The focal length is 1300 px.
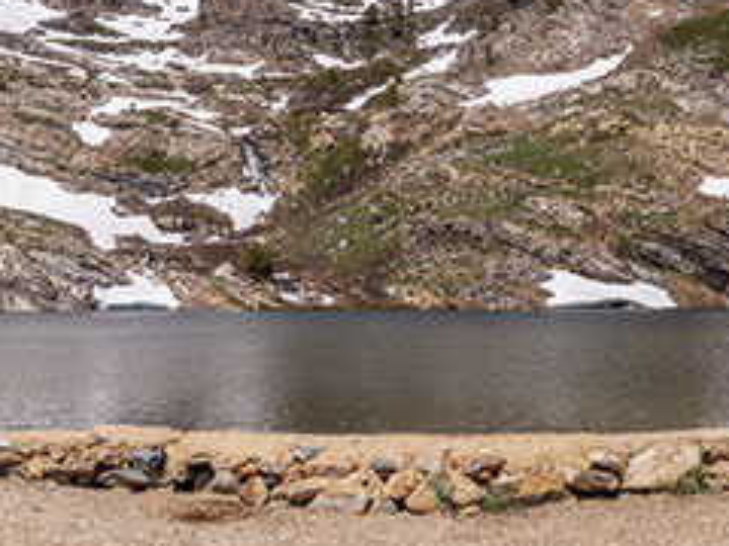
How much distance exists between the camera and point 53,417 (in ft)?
173

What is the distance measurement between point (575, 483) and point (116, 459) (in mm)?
11228

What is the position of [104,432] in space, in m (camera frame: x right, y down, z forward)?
(-6.87, 4.24, 36.21)

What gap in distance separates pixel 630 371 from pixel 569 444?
35.8 m

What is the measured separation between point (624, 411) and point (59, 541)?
1152 inches

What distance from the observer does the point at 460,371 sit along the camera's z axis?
226 feet

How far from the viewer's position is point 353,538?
1043 inches

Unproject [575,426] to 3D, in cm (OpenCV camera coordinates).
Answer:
(751, 534, 4588)

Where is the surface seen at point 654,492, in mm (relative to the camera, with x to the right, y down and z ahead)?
(6758, 5051, 30202)

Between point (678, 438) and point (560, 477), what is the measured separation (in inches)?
153

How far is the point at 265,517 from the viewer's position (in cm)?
2909

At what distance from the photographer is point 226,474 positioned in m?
31.9

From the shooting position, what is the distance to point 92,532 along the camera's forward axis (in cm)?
2678

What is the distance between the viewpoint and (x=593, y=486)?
30.1 metres

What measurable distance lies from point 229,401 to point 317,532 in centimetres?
3045

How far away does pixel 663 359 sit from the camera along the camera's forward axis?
7408cm

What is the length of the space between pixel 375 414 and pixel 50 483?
65.5 ft

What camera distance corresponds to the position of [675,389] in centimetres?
5786
